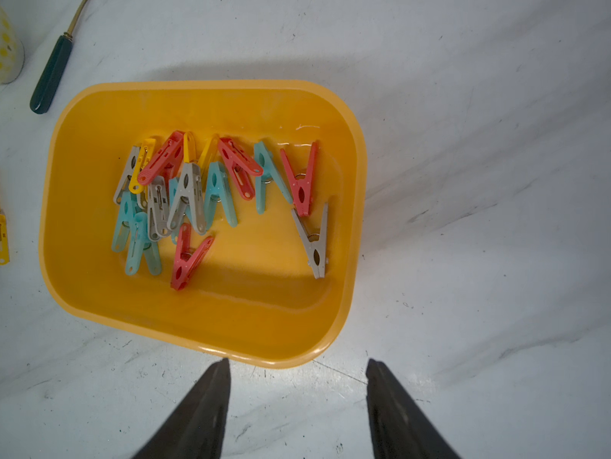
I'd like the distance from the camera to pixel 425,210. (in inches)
I'd estimate 7.8 in.
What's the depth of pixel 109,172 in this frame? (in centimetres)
The depth is 24.1 cm.
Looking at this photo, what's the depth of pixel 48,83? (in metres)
0.276 m, roughly.
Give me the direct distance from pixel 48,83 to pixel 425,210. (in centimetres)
Somewhere around 40.7 cm.
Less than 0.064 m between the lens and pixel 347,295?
No
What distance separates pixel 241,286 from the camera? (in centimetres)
Somewhere near 22.9 cm.
